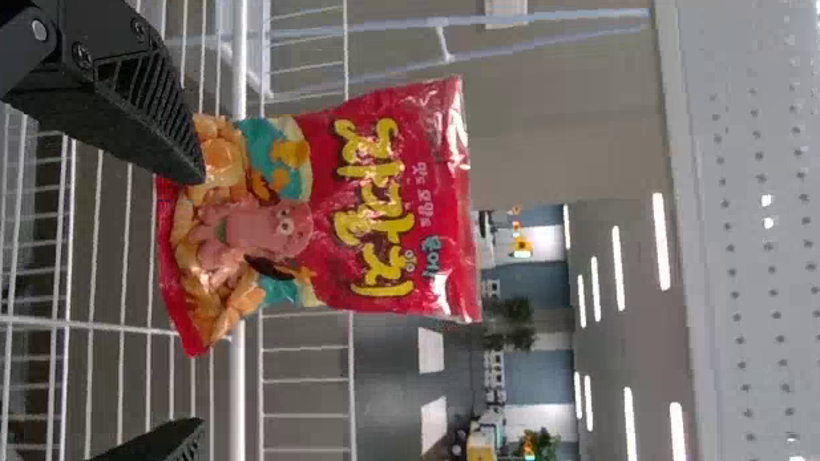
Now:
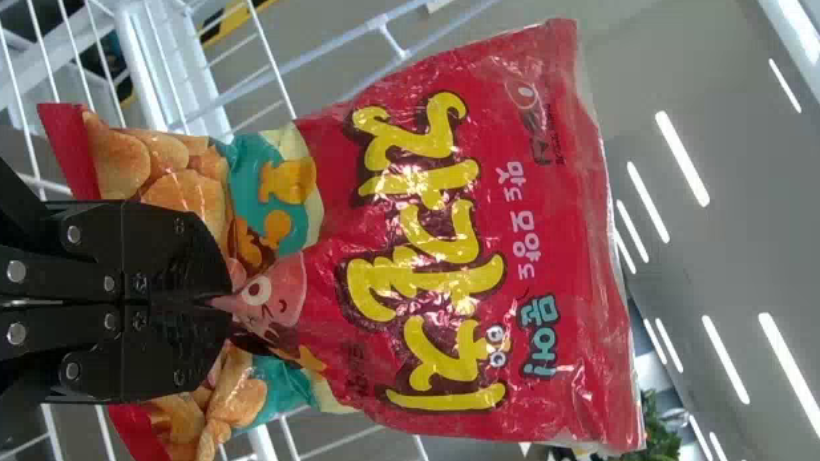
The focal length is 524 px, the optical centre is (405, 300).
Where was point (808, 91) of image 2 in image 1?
[679, 231]
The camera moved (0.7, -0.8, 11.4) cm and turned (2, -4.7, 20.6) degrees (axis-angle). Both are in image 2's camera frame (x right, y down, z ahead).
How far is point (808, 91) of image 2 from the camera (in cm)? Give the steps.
In image 1: (679, 231)
Lens distortion: small
Without the rotation = (679, 231) rotated by (-2, 4.7, -20.6) degrees = (692, 143)
Disparity in x = 692 - 808 = -116 px
Pixels from centre = 692 - 405 = 287 px
Depth = (focal length × move right - pixels from centre × move ahead) / disparity = (524 × 0.7 - 287 × 11.4) / (-116) = (366.8 - 3271.8) / (-116) = -2905 / (-116) = 25.0 cm
